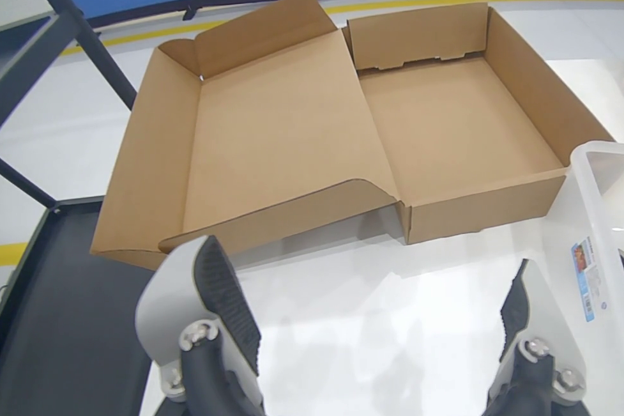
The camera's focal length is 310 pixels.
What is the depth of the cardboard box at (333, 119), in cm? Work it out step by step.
Real span ≈ 43.9 cm
Edge pixels: (123, 140), (575, 96)
Span in pixels = sqrt((575 - 123)^2 + (140 - 96)^2) = 454 px
Distance from the camera = focal length * real span / span in pixels = 310 * 43.9 / 454 = 30.0 cm
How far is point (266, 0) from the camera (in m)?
1.470
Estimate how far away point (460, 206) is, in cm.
25.5
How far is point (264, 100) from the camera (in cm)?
34.4
